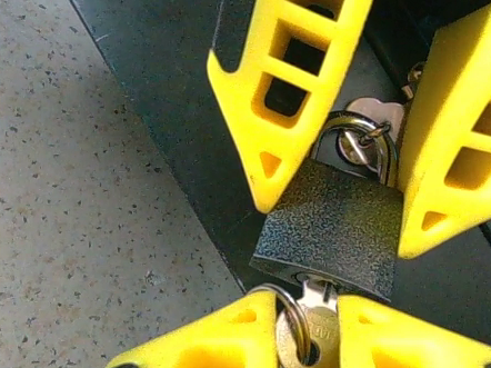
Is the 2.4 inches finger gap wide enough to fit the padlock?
yes
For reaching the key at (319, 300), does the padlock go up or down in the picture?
down
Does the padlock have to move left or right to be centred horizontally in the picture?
left
